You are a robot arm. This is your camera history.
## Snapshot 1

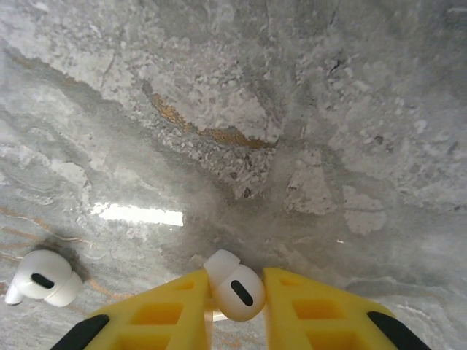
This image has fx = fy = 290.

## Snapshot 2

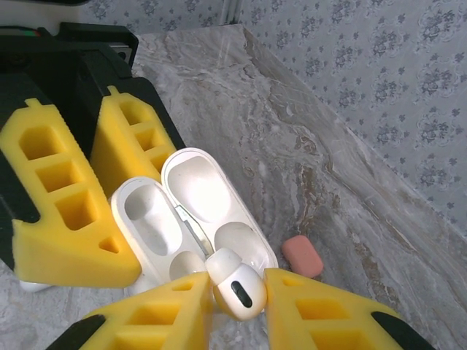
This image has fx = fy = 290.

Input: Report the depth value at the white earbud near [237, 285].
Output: About 8.5cm from the camera.
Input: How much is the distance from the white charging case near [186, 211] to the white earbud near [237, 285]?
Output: About 3.0cm apart.
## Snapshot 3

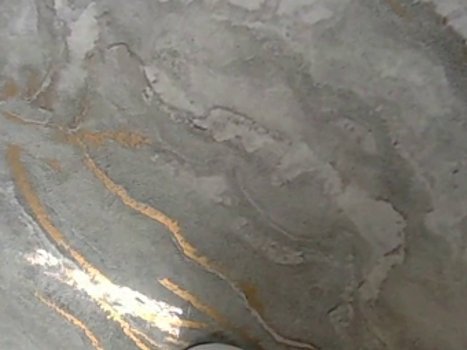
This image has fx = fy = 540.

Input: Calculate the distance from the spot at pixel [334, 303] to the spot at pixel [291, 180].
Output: It's about 2.2cm.
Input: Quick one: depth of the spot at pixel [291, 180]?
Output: It's roughly 9.0cm from the lens.
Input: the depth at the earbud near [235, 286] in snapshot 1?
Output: Approximately 8.5cm.
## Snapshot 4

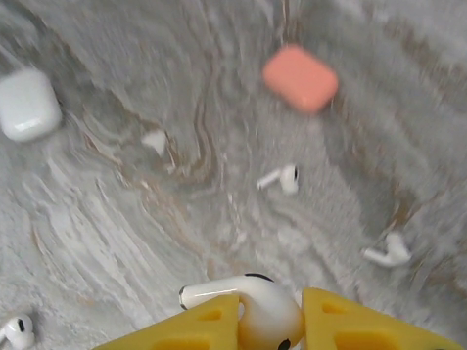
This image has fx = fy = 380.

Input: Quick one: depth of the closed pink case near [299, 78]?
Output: It's 29.9cm away.
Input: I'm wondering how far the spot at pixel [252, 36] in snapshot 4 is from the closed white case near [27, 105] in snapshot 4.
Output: Approximately 19.3cm.
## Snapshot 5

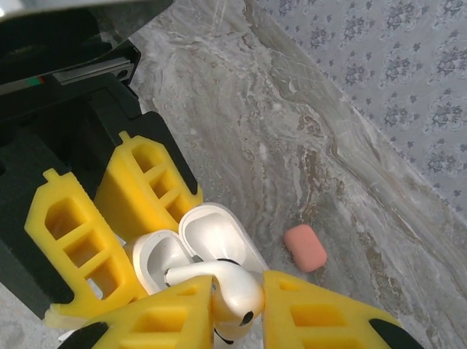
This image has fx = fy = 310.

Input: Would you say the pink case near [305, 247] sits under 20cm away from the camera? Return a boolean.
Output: False
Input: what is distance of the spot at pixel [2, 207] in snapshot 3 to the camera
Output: That's 10.8cm.
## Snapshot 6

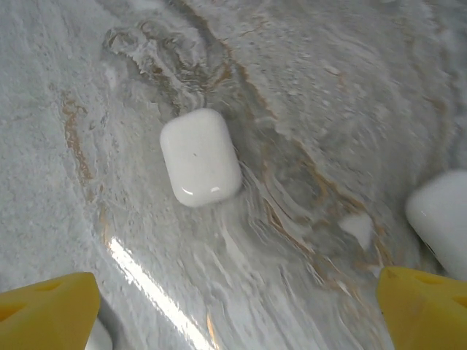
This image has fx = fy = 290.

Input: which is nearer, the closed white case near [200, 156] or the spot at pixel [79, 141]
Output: The closed white case near [200, 156] is closest.
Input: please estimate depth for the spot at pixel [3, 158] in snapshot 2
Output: 8.0cm, roughly.
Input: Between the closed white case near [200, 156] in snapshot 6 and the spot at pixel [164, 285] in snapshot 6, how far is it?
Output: About 8.8cm, straight-line.
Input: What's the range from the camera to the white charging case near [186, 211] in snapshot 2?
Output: Estimated at 9.7cm.
